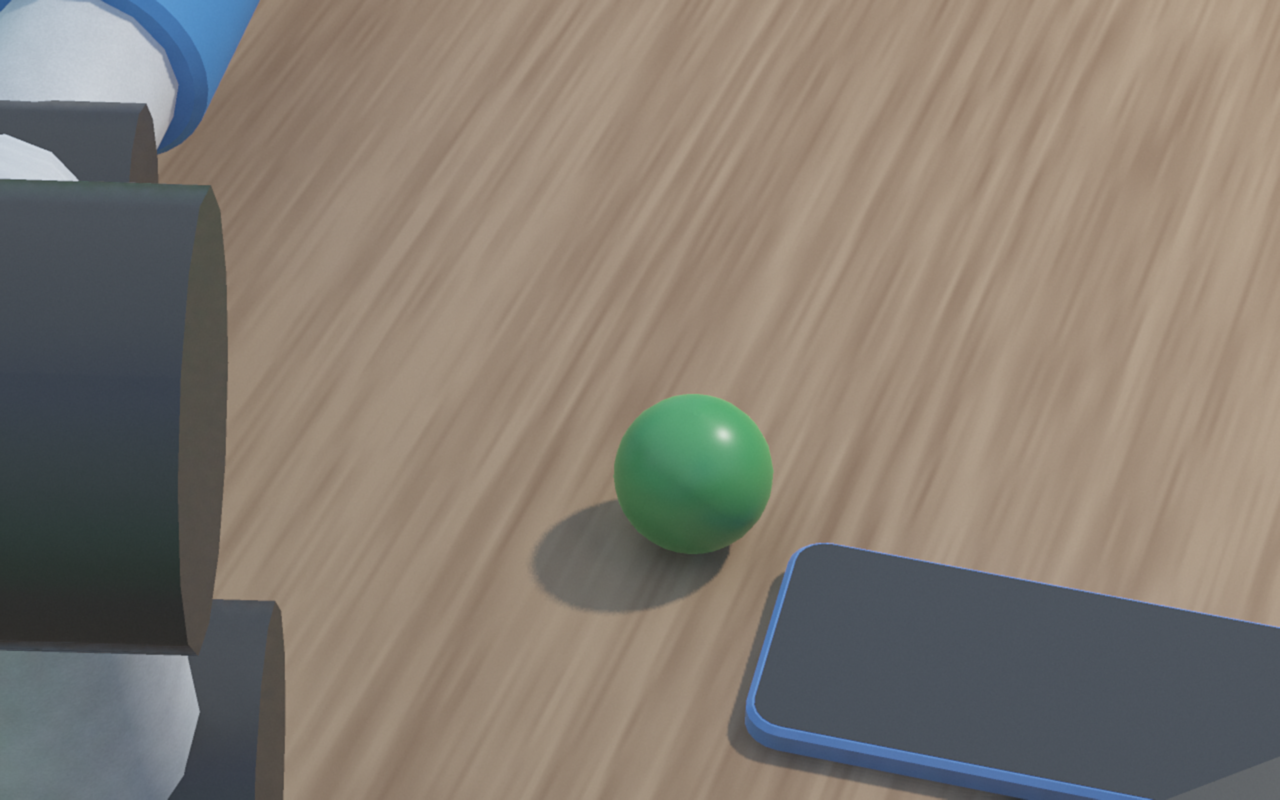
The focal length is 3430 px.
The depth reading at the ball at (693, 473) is 89.9 cm.
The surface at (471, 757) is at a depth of 86.7 cm.
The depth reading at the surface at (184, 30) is 94.7 cm.
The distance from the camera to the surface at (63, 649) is 53.2 cm.
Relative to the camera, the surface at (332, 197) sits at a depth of 104.4 cm.
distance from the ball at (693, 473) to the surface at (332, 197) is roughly 19.8 cm
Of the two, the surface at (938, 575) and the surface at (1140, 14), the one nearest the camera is the surface at (938, 575).
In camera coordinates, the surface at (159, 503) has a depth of 50.0 cm.
